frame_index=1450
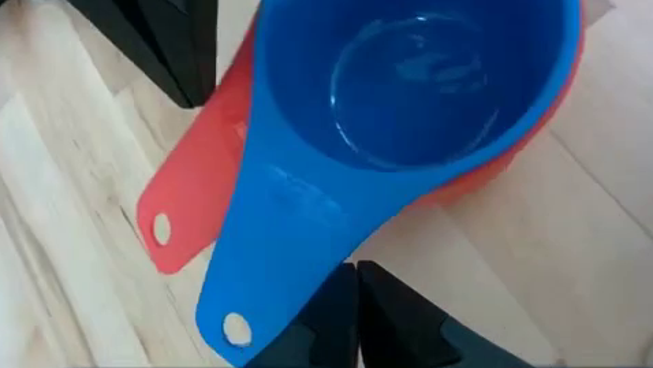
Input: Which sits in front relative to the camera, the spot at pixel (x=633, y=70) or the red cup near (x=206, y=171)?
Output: red cup near (x=206, y=171)
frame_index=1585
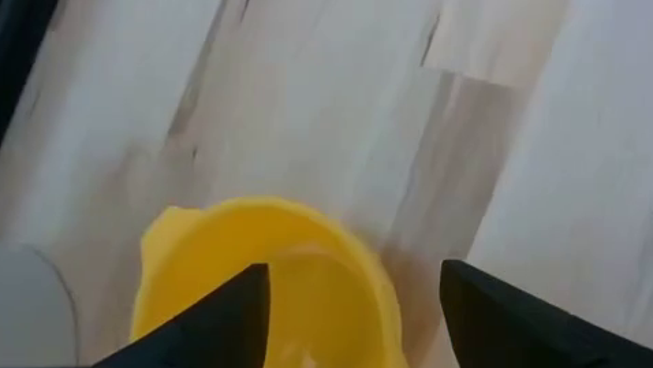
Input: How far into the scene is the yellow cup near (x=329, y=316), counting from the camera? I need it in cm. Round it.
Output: 15
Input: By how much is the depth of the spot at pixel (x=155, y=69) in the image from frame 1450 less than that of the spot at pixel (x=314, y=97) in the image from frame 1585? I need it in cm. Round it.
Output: 5
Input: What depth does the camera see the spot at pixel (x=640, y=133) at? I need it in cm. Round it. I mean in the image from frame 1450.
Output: 14
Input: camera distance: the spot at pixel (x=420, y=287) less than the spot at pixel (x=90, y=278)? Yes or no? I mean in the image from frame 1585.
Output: yes
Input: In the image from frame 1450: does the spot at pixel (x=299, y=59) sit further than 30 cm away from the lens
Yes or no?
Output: no
